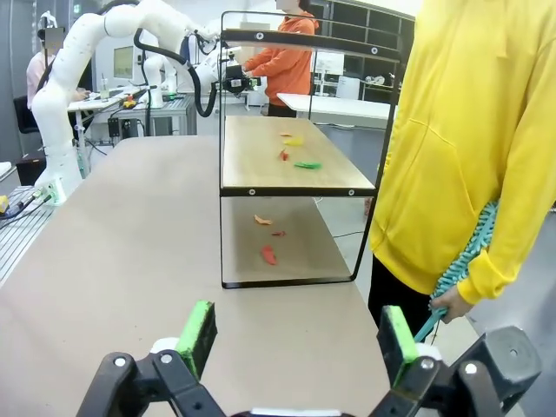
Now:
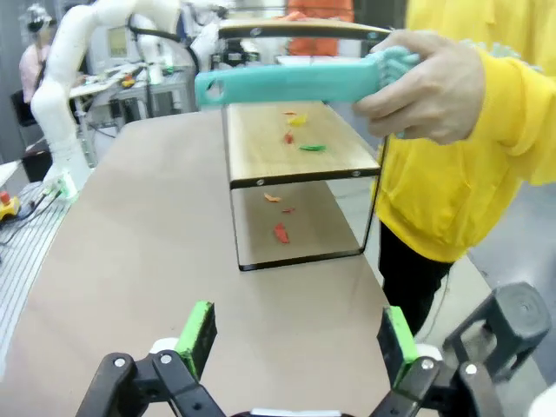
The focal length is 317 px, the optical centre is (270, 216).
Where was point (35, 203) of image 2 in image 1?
[23, 204]
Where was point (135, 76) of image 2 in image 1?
[136, 98]
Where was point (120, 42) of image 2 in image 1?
[125, 62]
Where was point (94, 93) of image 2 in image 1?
[95, 109]
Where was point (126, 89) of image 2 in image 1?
[127, 109]
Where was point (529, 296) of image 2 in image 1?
[518, 340]
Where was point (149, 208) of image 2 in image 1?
[136, 220]
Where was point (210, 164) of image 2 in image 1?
[203, 184]
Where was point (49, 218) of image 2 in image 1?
[35, 221]
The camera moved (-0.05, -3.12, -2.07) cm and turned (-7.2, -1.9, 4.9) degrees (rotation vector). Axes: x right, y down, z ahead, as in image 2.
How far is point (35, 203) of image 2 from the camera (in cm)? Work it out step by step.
In image 1: (23, 204)
Lens distortion: too large to triangulate
Depth ≈ 99.6 cm
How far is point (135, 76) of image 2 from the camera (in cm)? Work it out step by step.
In image 1: (136, 98)
Lens distortion: too large to triangulate
Depth ≈ 222.7 cm
